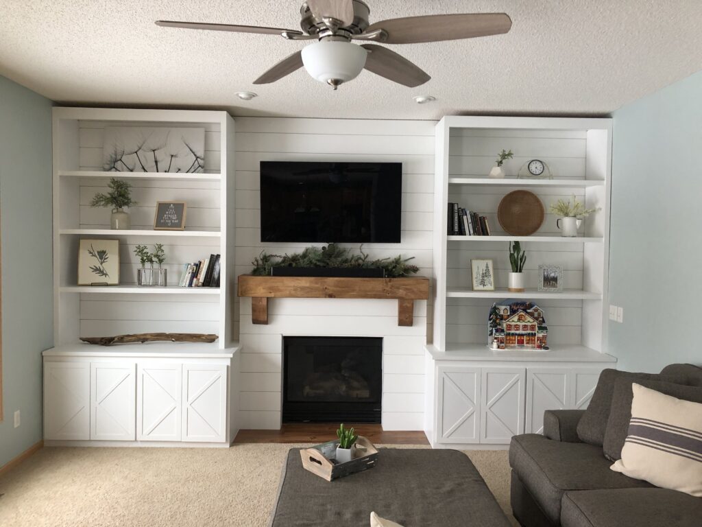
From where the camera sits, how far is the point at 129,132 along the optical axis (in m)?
4.14

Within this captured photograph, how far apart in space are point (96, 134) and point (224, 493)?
2.88m

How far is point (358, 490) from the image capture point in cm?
237

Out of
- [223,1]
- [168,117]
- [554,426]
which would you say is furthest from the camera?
[168,117]

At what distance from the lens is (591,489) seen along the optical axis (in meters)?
2.35

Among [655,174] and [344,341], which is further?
[344,341]

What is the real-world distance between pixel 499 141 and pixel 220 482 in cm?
327

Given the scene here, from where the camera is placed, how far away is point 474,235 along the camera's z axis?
410cm

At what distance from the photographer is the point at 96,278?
4121 mm

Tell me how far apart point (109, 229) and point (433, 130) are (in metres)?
2.70

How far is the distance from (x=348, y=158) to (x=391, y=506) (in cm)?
278

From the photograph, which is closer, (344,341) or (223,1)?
(223,1)

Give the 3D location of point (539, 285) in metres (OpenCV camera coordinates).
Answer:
(1.49, 0.18, 4.22)

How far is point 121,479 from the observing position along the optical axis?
3.40 m

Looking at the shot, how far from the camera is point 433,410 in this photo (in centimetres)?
394

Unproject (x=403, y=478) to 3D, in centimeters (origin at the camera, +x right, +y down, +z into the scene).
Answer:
(25, 101, 250)

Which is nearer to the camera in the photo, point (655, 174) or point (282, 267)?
point (655, 174)

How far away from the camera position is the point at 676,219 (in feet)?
10.4

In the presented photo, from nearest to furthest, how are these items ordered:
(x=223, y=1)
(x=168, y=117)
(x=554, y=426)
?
1. (x=223, y=1)
2. (x=554, y=426)
3. (x=168, y=117)

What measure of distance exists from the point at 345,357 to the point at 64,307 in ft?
7.26

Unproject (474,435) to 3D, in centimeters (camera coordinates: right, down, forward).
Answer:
(91, 126, 392)

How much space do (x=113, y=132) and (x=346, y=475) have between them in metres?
3.16

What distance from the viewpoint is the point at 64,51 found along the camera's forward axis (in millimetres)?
2789
